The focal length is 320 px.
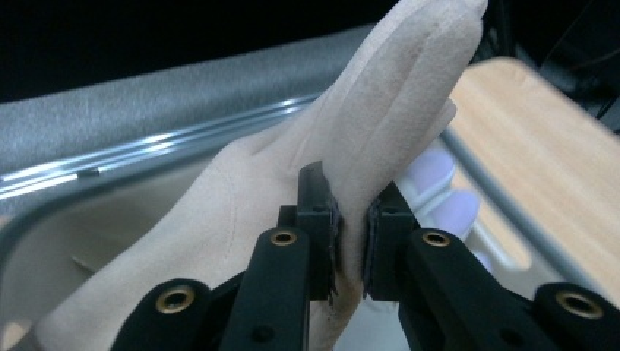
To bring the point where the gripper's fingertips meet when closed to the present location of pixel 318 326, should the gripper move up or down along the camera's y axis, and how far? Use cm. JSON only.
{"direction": "down", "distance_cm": 4.6}

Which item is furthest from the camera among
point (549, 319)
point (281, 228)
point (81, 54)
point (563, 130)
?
point (81, 54)

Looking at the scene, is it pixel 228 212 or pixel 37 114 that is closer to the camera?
pixel 228 212

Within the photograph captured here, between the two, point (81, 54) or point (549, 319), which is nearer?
point (549, 319)

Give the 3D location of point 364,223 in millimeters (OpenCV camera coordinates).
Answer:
(15, 13, 89)

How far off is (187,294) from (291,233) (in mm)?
26

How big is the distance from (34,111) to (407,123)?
1.36 m

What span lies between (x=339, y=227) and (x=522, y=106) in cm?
34.7

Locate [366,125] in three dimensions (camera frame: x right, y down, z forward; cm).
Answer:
(1.5, -1.3, 8.1)

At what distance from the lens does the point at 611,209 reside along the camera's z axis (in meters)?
0.27

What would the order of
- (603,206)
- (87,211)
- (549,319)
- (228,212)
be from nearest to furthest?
1. (549,319)
2. (228,212)
3. (87,211)
4. (603,206)

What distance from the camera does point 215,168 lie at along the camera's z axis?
0.17m

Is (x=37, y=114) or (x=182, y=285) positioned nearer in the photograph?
(x=182, y=285)

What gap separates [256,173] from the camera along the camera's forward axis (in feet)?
0.54

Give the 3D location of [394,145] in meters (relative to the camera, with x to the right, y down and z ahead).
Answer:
(0.021, -0.007, 0.080)

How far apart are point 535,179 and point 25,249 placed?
14.96 inches

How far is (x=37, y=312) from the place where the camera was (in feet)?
0.55

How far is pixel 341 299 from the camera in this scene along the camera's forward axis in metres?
0.10

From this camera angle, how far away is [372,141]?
8.1cm

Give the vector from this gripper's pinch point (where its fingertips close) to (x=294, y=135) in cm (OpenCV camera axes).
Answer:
(-1.7, -2.8, 6.3)

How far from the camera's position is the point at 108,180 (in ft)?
0.60

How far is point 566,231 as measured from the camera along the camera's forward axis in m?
0.26

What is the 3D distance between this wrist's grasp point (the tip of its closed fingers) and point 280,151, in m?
0.07

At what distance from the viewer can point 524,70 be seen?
37.7cm

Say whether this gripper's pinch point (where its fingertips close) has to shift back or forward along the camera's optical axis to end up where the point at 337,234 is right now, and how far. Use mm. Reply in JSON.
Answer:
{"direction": "back", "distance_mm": 24}

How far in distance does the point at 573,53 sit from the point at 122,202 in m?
1.48

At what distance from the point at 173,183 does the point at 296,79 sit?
1023 mm
